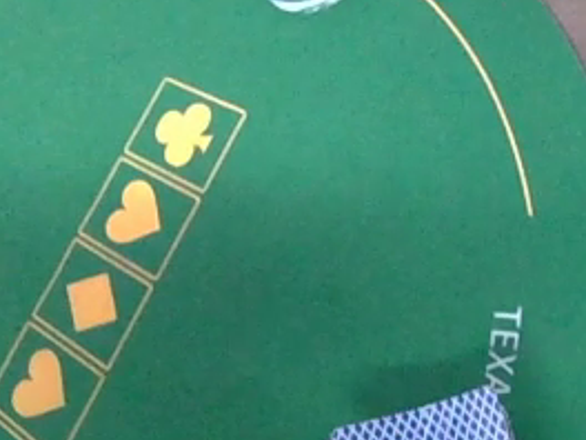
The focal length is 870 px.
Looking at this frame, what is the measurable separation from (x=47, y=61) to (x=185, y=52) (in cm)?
9.0

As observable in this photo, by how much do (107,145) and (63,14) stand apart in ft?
0.306

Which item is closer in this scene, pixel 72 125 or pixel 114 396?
pixel 114 396

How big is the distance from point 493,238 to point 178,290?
144 millimetres

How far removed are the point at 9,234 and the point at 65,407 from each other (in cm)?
9.9

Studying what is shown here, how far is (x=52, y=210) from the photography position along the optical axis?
44.2 centimetres

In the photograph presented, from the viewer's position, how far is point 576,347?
0.316m

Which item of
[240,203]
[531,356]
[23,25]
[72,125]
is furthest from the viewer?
[23,25]

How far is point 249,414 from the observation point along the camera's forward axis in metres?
0.365

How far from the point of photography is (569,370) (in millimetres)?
315

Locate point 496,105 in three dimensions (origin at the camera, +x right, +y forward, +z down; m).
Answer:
(0.084, 0.354, -0.048)

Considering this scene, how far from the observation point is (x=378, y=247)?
1.182 ft

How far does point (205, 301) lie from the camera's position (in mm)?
390

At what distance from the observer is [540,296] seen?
0.326 m

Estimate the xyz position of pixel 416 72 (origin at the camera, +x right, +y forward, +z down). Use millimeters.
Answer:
(54, 374, -65)

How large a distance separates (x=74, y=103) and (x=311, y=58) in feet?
0.450

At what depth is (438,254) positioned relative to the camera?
1.142 feet

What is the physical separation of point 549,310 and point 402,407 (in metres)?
0.067

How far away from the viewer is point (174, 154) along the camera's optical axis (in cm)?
41.9

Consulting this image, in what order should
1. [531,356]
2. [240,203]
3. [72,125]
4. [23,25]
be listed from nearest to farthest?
1. [531,356]
2. [240,203]
3. [72,125]
4. [23,25]

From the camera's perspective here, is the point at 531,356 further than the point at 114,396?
No

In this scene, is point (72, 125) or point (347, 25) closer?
point (347, 25)

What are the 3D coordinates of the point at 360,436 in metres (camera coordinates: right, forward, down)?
(0.024, 0.310, 0.075)
